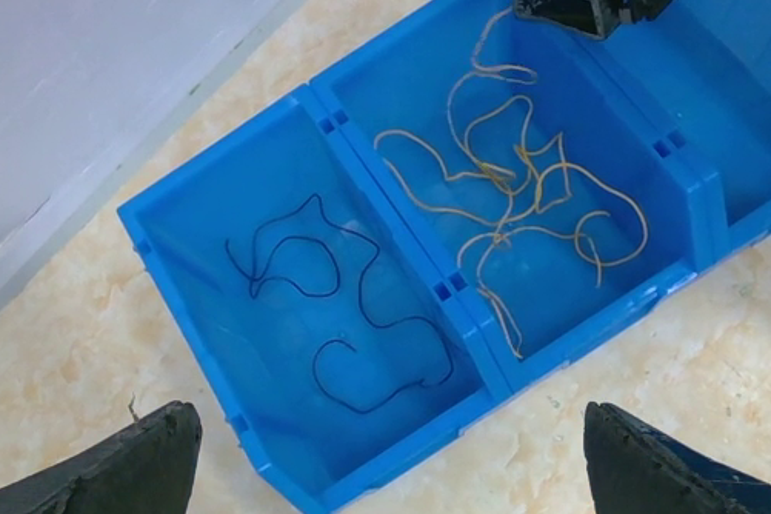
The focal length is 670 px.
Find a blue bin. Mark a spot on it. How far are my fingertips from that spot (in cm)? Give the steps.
Where the fingertips would meet: at (387, 419), depth ≈ 14.9 cm
Blue bin: at (745, 97), depth ≈ 49.7 cm
Ahead = object depth − fingertip depth = 49.7 − 14.9 = 34.8 cm
Right of the fingertips ≈ 27.0 cm
Down from the fingertips ≈ -19.6 cm
Straight-line distance = √(ahead² + right² + down²) = √(34.8² + 27.0² + (-19.6)²) = 48.2 cm
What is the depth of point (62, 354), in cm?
54.8
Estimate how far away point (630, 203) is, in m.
0.450
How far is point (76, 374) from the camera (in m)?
0.541
